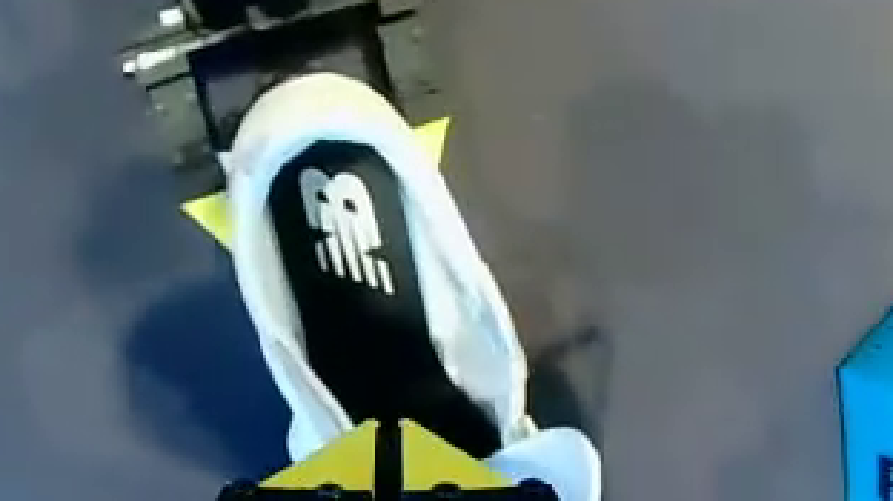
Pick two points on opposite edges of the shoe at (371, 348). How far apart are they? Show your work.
True size ≈ 9.2 cm
Endpoints: (284, 398), (493, 280)
Size in the image = √((493 − 284)² + (398 − 280)²) = 240 px
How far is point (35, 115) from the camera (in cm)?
27.0
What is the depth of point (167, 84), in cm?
23.1
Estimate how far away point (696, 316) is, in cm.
34.2
